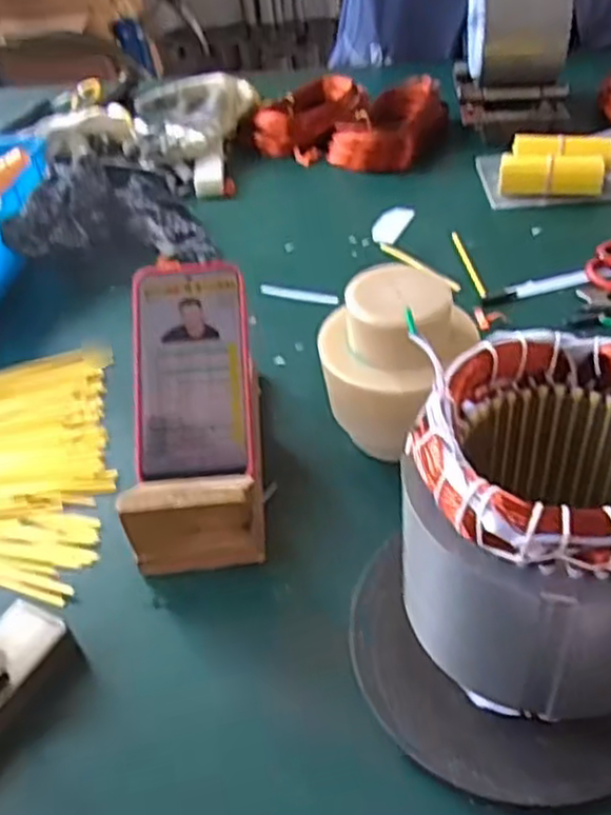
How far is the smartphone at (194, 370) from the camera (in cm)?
55.4
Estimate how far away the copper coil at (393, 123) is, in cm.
96.8
